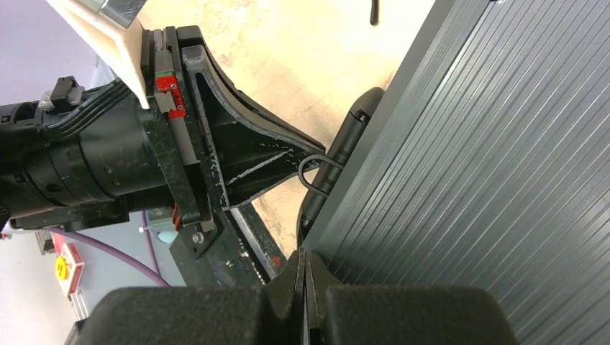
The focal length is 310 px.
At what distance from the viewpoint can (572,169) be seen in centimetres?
9.9

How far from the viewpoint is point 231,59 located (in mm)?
328

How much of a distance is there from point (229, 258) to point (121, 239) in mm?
258

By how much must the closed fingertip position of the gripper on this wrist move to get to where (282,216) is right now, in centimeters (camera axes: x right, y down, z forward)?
(-2.5, 0.3, 15.5)

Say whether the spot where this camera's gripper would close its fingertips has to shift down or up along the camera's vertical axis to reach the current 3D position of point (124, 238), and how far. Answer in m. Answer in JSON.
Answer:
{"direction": "down", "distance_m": 0.062}

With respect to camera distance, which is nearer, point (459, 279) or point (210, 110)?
point (459, 279)

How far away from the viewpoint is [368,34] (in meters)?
0.233

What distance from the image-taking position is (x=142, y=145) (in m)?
0.153

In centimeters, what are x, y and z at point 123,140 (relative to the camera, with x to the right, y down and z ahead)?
(-9.1, -1.7, 15.0)

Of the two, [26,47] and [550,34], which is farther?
[26,47]

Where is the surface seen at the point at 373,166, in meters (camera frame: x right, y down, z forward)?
(0.025, -0.004, 0.123)

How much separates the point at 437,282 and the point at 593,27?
3.82 inches

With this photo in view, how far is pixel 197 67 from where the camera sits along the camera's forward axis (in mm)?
137

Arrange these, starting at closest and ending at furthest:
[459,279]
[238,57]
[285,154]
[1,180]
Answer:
[459,279], [1,180], [285,154], [238,57]

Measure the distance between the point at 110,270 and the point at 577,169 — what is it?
688 millimetres

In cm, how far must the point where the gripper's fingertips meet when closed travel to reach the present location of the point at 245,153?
7.9

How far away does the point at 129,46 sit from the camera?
0.391ft

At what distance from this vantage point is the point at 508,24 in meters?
0.098

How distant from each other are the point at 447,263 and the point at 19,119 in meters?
0.201

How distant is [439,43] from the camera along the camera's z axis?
107mm

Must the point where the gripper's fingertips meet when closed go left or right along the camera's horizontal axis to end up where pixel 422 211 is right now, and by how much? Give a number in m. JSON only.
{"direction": "right", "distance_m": 0.045}

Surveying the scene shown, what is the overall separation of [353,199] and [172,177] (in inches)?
3.64

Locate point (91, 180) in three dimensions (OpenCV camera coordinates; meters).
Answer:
(-0.108, 0.002, 0.153)

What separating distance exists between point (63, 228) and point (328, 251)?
0.296 meters

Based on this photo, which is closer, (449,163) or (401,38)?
(449,163)

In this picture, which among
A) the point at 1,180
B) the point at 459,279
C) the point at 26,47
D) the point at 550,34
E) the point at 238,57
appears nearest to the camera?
the point at 550,34

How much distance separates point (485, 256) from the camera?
0.367 ft
